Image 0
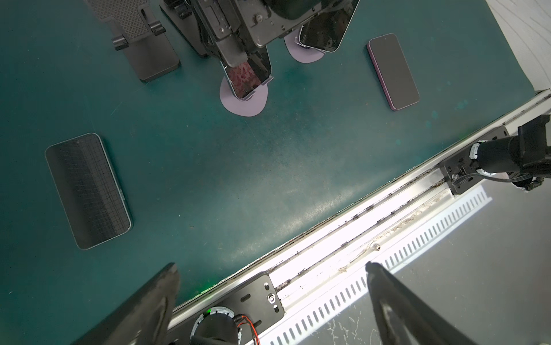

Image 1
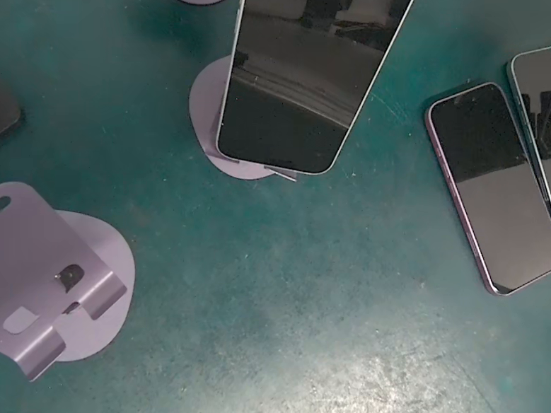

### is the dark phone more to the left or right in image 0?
left

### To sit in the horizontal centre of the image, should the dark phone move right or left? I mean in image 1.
left

